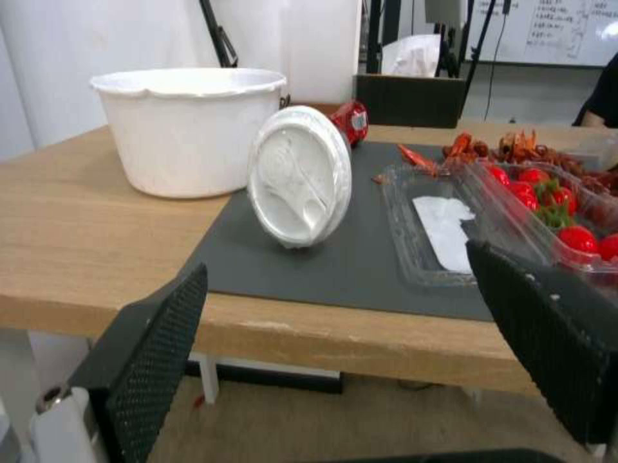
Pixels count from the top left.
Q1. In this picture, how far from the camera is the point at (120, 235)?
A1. I'd estimate 0.306 m.

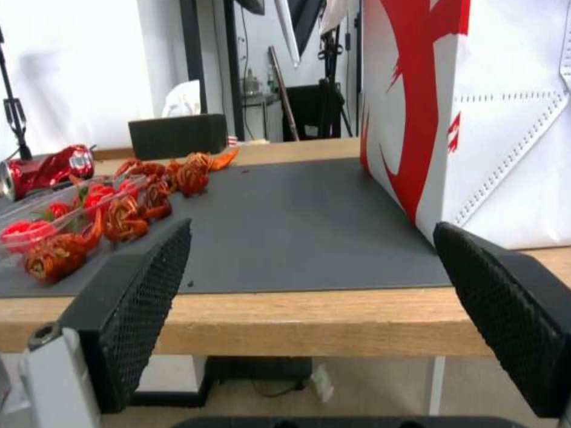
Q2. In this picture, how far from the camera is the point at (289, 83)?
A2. I'd estimate 2.688 m.

